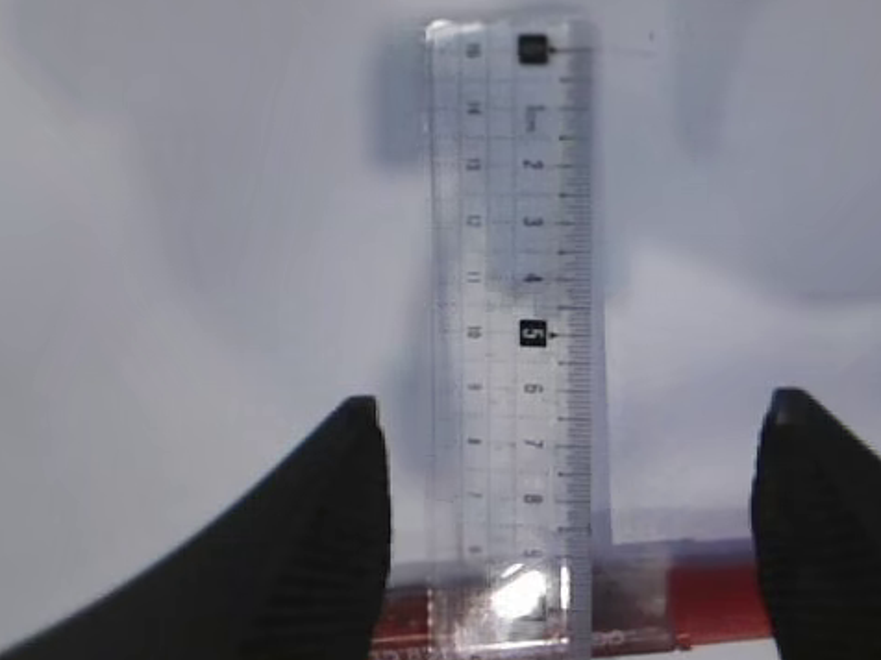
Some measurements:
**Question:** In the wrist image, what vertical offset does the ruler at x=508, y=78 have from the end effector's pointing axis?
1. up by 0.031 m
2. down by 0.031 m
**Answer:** 1.

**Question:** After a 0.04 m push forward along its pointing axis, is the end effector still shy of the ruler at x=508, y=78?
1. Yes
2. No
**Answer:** 1.

